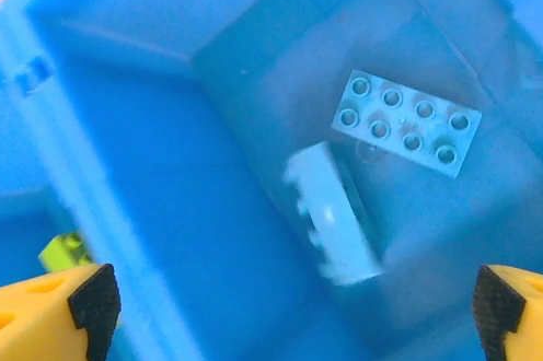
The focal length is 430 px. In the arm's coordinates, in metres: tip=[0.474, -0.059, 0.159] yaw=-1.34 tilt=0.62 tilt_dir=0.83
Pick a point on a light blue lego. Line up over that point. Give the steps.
Light blue lego: at (407, 123)
Where the gripper would land: (395, 203)
Gap right in the picture ≈ 0.009 m
Gap up in the picture ≈ 0.041 m
Picture right, in the arm's axes = (cos(yaw), sin(yaw)) = (cos(-1.34), sin(-1.34)) = (0.229, -0.973)
Picture up, in the arm's axes = (-sin(yaw), cos(yaw)) = (0.973, 0.229)
Move = gap right × picture right + gap up × picture up = 0.009 × (0.229, -0.973) + 0.041 × (0.973, 0.229) = (0.042, 0.001) m
New position = tip + move = (0.474, -0.059) + (0.042, 0.001) = (0.516, -0.058) m
Length of the move = √(0.042² + 0.001²) = 0.042 m
Lined up to begin with (within 0.02 m)? 0.042 ≥ 0.02, so no
